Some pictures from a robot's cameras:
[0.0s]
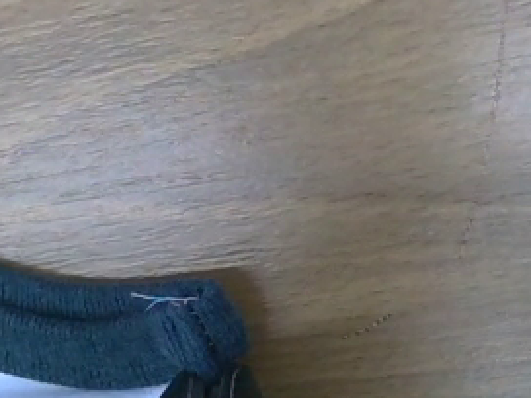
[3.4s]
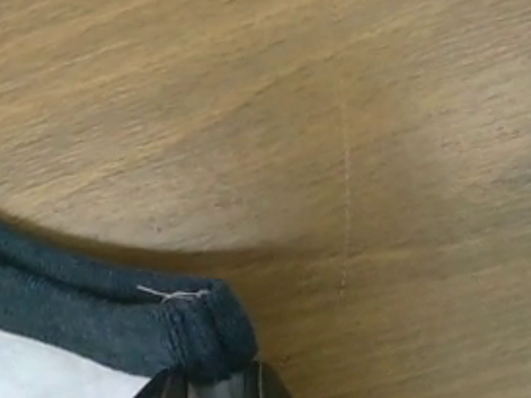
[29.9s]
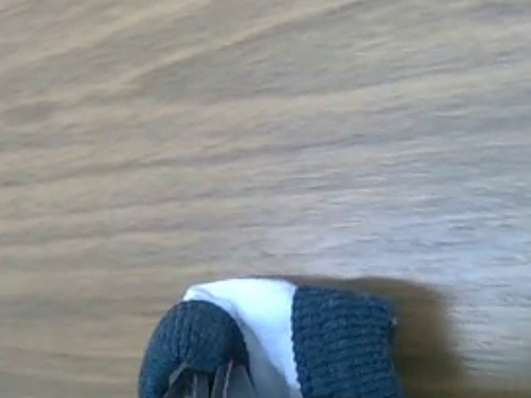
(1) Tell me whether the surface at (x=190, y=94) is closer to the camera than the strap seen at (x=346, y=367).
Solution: No.
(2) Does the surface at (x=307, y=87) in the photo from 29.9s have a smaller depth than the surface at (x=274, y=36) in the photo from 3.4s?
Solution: Yes.
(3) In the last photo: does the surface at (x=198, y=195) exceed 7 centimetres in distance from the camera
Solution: Yes.
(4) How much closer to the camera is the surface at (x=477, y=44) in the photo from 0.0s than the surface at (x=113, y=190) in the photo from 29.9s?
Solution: 3.5 centimetres.
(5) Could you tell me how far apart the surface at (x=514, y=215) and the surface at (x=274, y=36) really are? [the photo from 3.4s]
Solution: 6.3 centimetres.
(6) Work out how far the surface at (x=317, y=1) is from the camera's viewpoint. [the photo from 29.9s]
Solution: 14.6 centimetres.
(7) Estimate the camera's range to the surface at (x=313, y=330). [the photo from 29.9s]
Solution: 13.1 centimetres.
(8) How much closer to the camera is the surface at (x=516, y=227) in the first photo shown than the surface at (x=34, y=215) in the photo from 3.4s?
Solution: 3.8 centimetres.
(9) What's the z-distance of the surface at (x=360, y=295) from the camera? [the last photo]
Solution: 13.4 centimetres.
